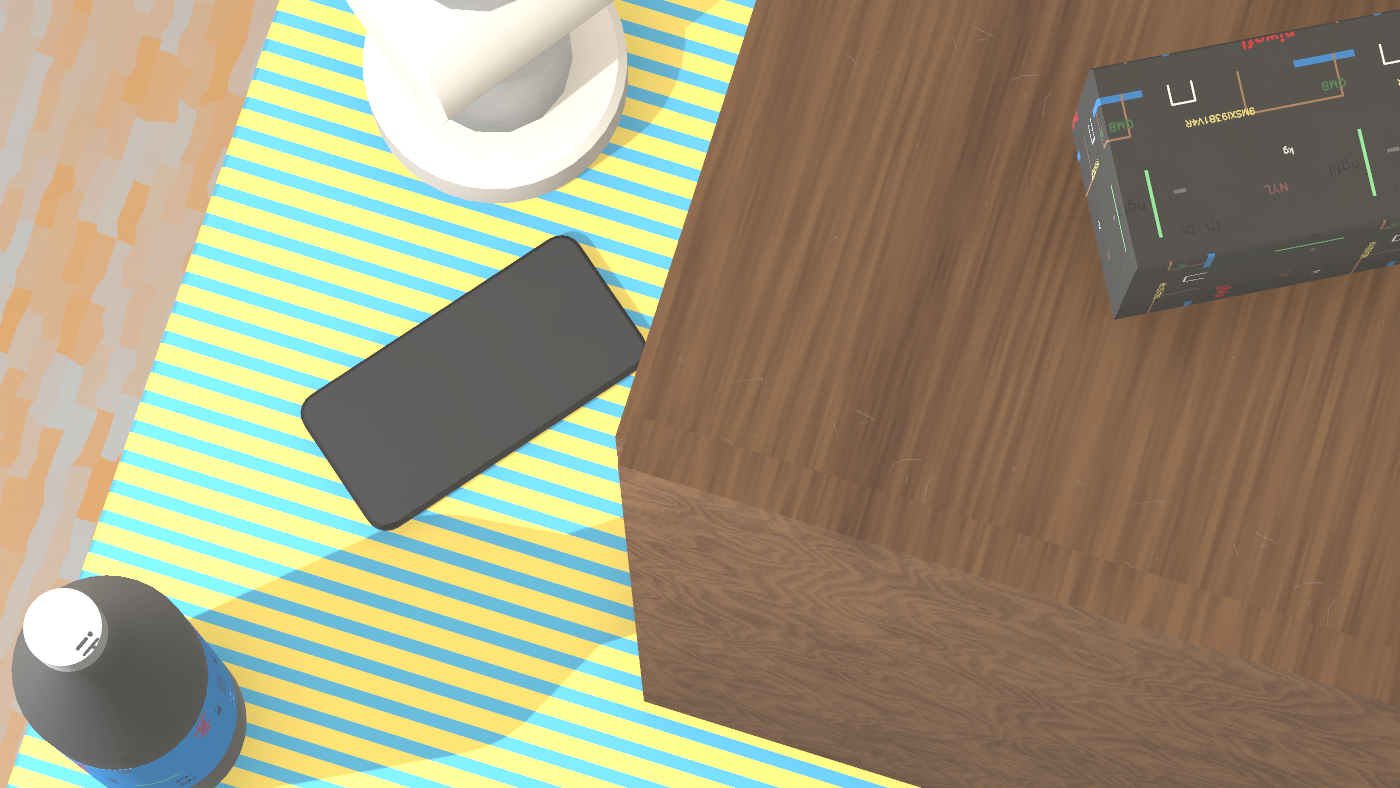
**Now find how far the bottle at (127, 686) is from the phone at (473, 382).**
A string stretched from the phone at (473, 382) to the bottle at (127, 686) would measure 1.0 ft.

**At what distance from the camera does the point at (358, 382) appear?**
In camera coordinates, the point at (358, 382) has a depth of 6.3 ft.

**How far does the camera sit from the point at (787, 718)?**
The distance from the camera to the point at (787, 718) is 5.9 ft.

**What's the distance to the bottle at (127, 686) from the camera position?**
The z-distance from the camera to the bottle at (127, 686) is 5.5 ft.

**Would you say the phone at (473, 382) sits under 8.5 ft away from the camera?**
Yes.

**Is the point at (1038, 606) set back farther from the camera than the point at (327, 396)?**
No.

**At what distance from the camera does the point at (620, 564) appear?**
From the lens, the point at (620, 564) is about 6.3 ft away.

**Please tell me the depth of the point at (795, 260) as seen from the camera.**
Judging by eye, the point at (795, 260) is 4.4 ft from the camera.

